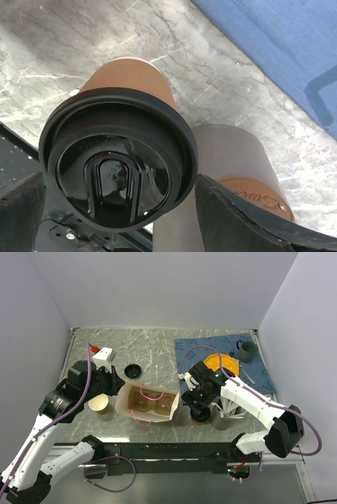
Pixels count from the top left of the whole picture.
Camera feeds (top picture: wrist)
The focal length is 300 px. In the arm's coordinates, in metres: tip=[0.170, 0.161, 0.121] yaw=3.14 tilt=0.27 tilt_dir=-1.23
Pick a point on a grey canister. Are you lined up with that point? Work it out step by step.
Grey canister: at (227, 152)
Spot straight below the gripper: (120, 170)
Gap right in the picture ≈ 0.070 m
Gap up in the picture ≈ -0.033 m (measured parallel to the ground, though from here the point appears above the landing spot)
Picture right, in the arm's axes = (cos(yaw), sin(yaw)) = (cos(3.14), sin(3.14)) = (-1.000, 0.002)
Picture up, in the arm's axes = (-sin(yaw), cos(yaw)) = (-0.002, -1.000)
Move = gap right * picture right + gap up * picture up = 0.070 * (-1.000, 0.002) + (-0.033) * (-0.002, -1.000) = (-0.070, 0.033) m
New position = tip + move = (0.170, 0.161) + (-0.070, 0.033) = (0.100, 0.194) m
Length of the move = sqrt((-0.070)^2 + 0.033^2) = 0.077 m
Lined up (within 0.02 m)? 0.077 >= 0.02, so no
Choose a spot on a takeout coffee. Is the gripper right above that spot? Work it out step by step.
Takeout coffee: at (120, 158)
Spot straight below the gripper: (120, 170)
Gap right in the picture ≈ 0.000 m
Gap up in the picture ≈ 0.009 m
Picture right, in the arm's axes = (cos(yaw), sin(yaw)) = (cos(3.14), sin(3.14)) = (-1.000, 0.002)
Picture up, in the arm's axes = (-sin(yaw), cos(yaw)) = (-0.002, -1.000)
Move = gap right * picture right + gap up * picture up = 0.000 * (-1.000, 0.002) + 0.009 * (-0.002, -1.000) = (0.000, -0.009) m
New position = tip + move = (0.170, 0.161) + (0.000, -0.009) = (0.170, 0.152) m
Length of the move = sqrt(0.000^2 + (-0.009)^2) = 0.009 m
Lined up (within 0.02 m)? 0.009 < 0.02, so yes
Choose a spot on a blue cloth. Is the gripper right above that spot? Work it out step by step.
Blue cloth: at (262, 23)
Spot straight below the gripper: (120, 170)
Gap right in the picture ≈ 0.083 m
Gap up in the picture ≈ 0.051 m
Picture right, in the arm's axes = (cos(yaw), sin(yaw)) = (cos(3.14), sin(3.14)) = (-1.000, 0.002)
Picture up, in the arm's axes = (-sin(yaw), cos(yaw)) = (-0.002, -1.000)
Move = gap right * picture right + gap up * picture up = 0.083 * (-1.000, 0.002) + 0.051 * (-0.002, -1.000) = (-0.083, -0.051) m
New position = tip + move = (0.170, 0.161) + (-0.083, -0.051) = (0.087, 0.110) m
Length of the move = sqrt((-0.083)^2 + (-0.051)^2) = 0.097 m
Lined up (within 0.02 m)? 0.097 >= 0.02, so no
